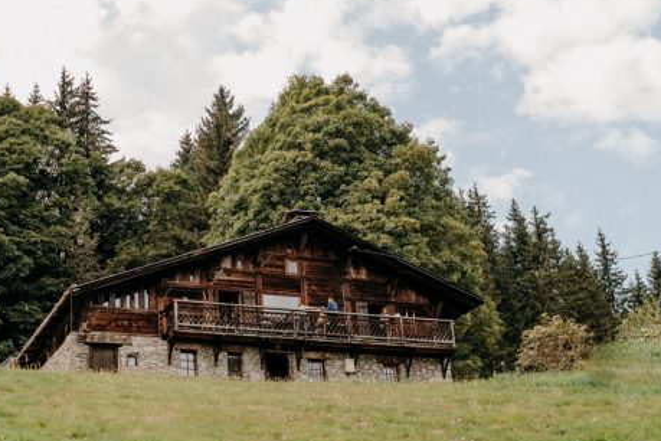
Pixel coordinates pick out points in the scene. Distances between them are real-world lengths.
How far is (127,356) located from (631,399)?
18654mm

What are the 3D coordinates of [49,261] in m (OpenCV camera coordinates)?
(-16.15, 2.35, 51.66)

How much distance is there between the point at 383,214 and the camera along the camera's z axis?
44456mm

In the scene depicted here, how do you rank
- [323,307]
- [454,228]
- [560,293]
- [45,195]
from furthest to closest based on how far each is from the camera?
[560,293] > [45,195] > [454,228] > [323,307]

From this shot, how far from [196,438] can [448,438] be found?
4802 millimetres

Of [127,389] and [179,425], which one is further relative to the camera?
[127,389]

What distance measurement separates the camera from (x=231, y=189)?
49509 millimetres

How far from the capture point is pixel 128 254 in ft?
183

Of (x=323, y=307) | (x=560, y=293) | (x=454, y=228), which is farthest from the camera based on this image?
(x=560, y=293)

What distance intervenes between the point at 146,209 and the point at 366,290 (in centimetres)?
2706

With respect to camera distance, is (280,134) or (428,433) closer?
(428,433)

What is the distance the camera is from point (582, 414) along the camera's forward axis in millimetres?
20205

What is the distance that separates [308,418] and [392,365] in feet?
60.0

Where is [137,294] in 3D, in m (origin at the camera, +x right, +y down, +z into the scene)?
(-7.40, 2.84, 34.72)

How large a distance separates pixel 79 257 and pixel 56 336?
14.0 metres

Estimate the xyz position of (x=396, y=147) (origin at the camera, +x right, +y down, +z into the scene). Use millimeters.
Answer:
(3348, -3717, 47684)

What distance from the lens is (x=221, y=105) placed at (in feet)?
220

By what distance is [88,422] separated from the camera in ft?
55.7

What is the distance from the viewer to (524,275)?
7235 cm

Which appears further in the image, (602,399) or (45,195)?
(45,195)

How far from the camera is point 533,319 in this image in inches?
2697

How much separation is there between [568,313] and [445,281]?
105 ft

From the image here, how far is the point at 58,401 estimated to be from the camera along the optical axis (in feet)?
64.5
